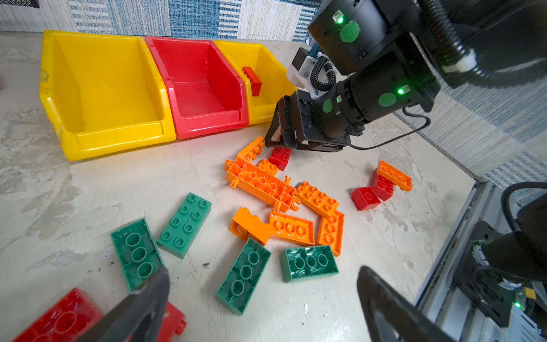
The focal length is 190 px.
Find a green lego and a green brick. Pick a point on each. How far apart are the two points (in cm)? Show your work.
Green lego: at (135, 247), depth ≈ 19.2 cm
Green brick: at (236, 290), depth ≈ 19.7 cm
Offset across the image ≈ 10.9 cm
Depth offset = 19.7 - 19.2 = 0.5 cm
Distance = √(offset across the image² + depth offset²) = √(10.9² + 0.5²) = 10.9 cm
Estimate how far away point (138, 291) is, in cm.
7.4
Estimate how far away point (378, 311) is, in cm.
8.2
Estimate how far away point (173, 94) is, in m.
0.26
